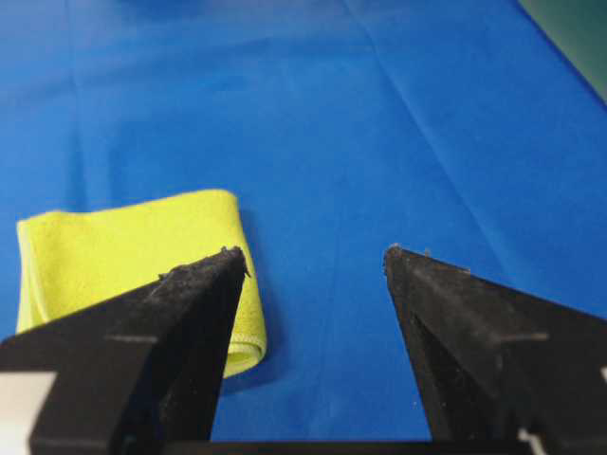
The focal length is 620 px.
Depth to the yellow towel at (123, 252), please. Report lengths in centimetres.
Approximately 39.5 cm
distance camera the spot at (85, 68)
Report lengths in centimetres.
Approximately 55.5 cm
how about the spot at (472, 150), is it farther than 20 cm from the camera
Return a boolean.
True
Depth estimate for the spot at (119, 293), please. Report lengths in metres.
Approximately 0.372 m
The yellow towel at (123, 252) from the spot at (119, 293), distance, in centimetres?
Approximately 3.3 cm
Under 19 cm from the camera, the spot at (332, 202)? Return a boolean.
False
